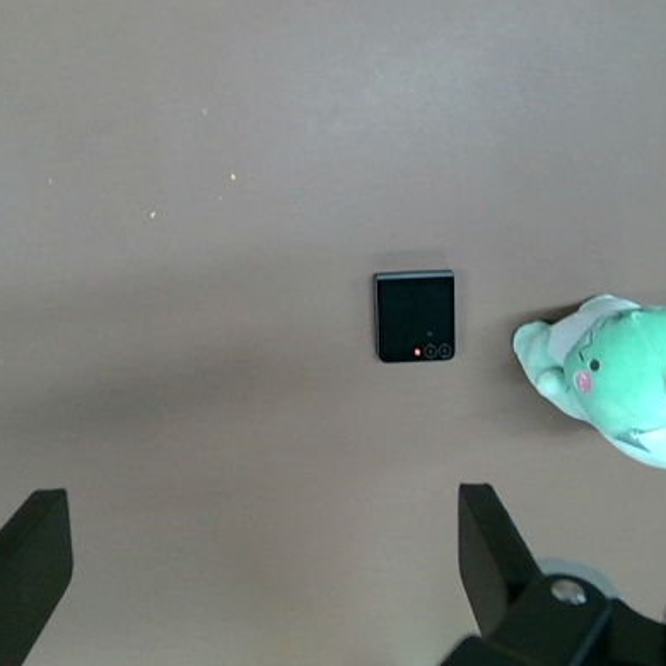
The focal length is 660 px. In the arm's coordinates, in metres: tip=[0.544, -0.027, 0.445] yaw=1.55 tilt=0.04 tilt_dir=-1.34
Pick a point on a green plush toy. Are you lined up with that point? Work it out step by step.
Green plush toy: at (637, 381)
Where the gripper would land: (312, 262)
Error right in the picture ≈ 0.220 m
Error up in the picture ≈ -0.059 m
Picture right, in the arm's axes = (cos(yaw), sin(yaw)) = (cos(1.55), sin(1.55)) = (0.021, 1.000)
Picture up, in the arm's axes = (-sin(yaw), cos(yaw)) = (-1.000, 0.021)
Move = error right × picture right + error up × picture up = 0.220 × (0.021, 1.000) + (-0.059) × (-1.000, 0.021) = (0.064, 0.219) m
New position = tip + move = (0.544, -0.027) + (0.064, 0.219) = (0.608, 0.192) m
Distance to move = √(0.064² + 0.219²) = 0.228 m
Lined up (within 0.02 m)? 0.228 ≥ 0.02, so no
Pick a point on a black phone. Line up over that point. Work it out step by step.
Black phone: at (415, 316)
Where the gripper would land: (312, 262)
Error right in the picture ≈ 0.093 m
Error up in the picture ≈ -0.049 m
Picture right, in the arm's axes = (cos(yaw), sin(yaw)) = (cos(1.55), sin(1.55)) = (0.021, 1.000)
Picture up, in the arm's axes = (-sin(yaw), cos(yaw)) = (-1.000, 0.021)
Move = error right × picture right + error up × picture up = 0.093 × (0.021, 1.000) + (-0.049) × (-1.000, 0.021) = (0.051, 0.092) m
New position = tip + move = (0.544, -0.027) + (0.051, 0.092) = (0.595, 0.065) m
Distance to move = √(0.051² + 0.092²) = 0.105 m
Lined up before the move (within 0.02 m)? 0.105 ≥ 0.02, so no
